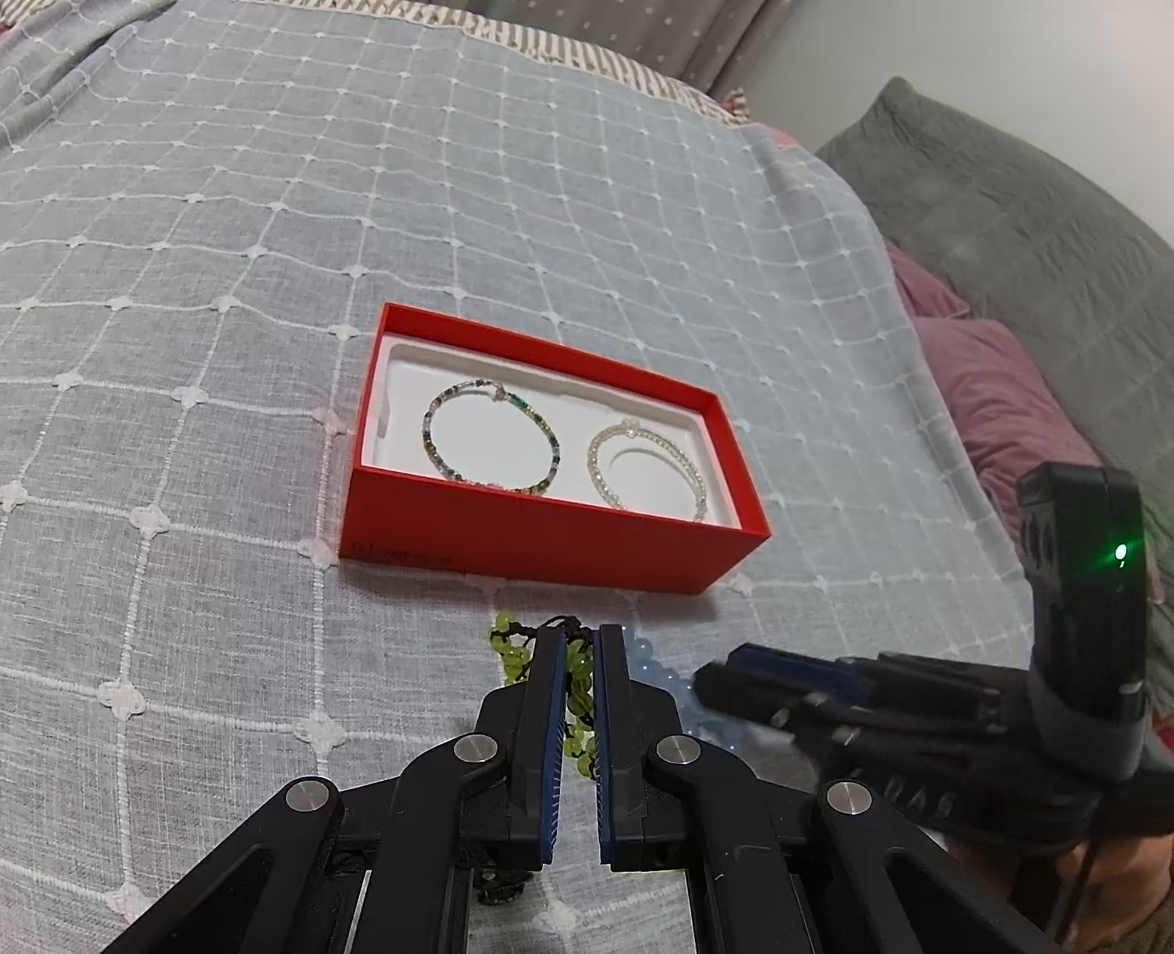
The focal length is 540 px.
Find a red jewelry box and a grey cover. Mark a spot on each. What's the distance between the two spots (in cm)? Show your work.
Red jewelry box: pixel (401, 518), depth ~ 18.1 cm
Grey cover: pixel (221, 183), depth ~ 30.5 cm
Difference across the image ~ 34.5 cm
Depth difference = 30.5 - 18.1 = 12.4 cm
Total distance = sqrt(difference across the image**2 + depth difference**2) = sqrt(34.5**2 + 12.4**2) = 36.7 cm
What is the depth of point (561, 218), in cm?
52.6
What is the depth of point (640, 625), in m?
0.243
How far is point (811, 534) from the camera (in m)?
0.350
